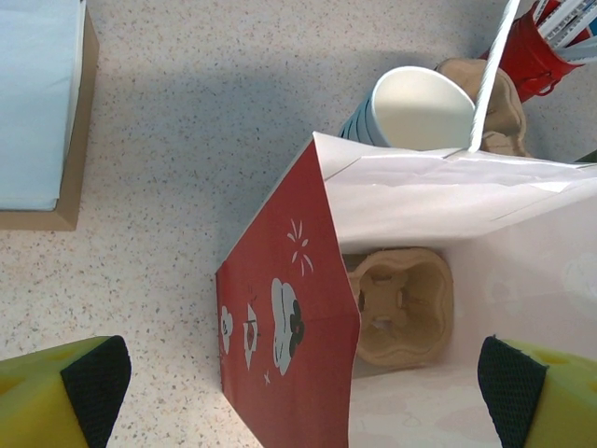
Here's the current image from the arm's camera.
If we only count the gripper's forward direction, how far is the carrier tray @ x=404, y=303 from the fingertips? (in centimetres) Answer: 23.1 centimetres
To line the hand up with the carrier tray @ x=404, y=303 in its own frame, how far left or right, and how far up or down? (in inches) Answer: right by 4.1 inches / down by 6.8 inches
